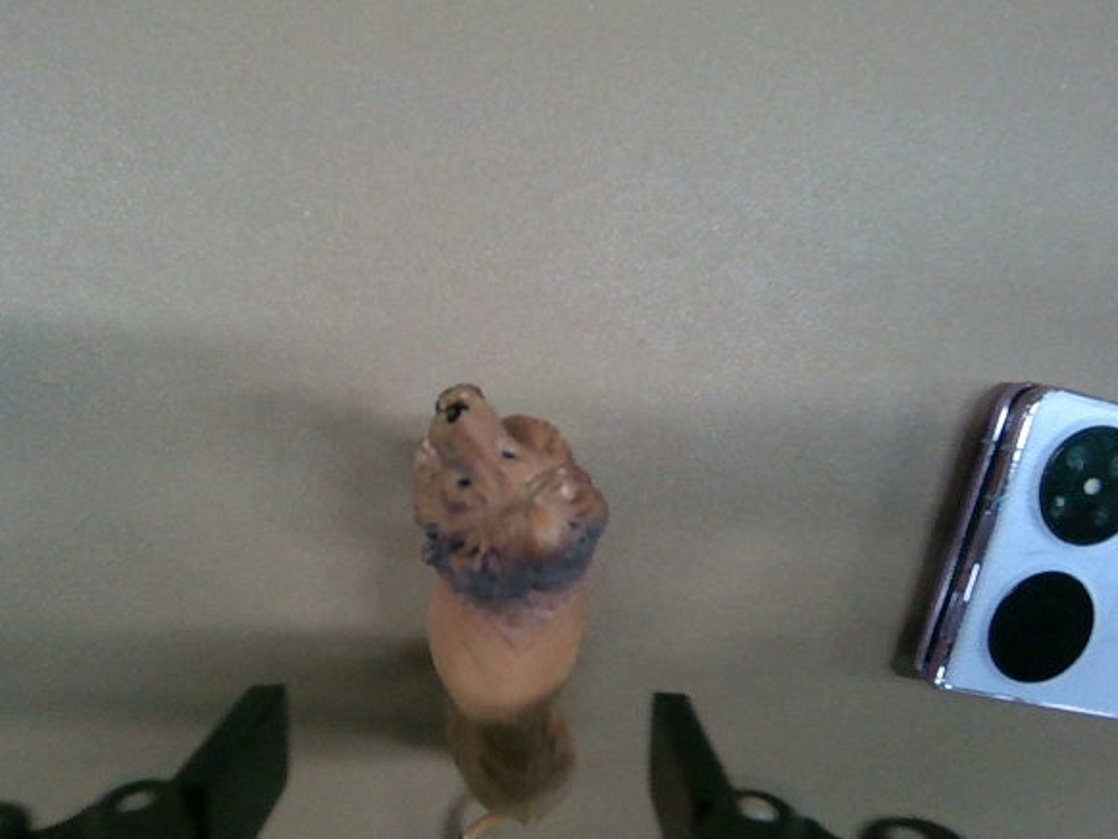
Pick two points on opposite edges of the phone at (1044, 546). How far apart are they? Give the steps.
Real size ≈ 8.4 cm
Opposite edges: (1017, 699), (1073, 391)
Size in the image = √((1073 - 1017)² + (699 - 391)²) = 313 px
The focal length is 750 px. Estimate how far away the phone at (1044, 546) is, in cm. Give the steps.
Distance from the camera = focal length × real size / size in the image = 750 × 8.4 / 313 = 20.1 cm
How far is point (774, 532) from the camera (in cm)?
19.8
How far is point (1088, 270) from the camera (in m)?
0.20
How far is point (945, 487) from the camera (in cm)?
20.3
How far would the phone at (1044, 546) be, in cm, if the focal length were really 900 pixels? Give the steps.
Distance from the camera = focal length × real size / size in the image = 900 × 8.4 / 313 = 24.2 cm
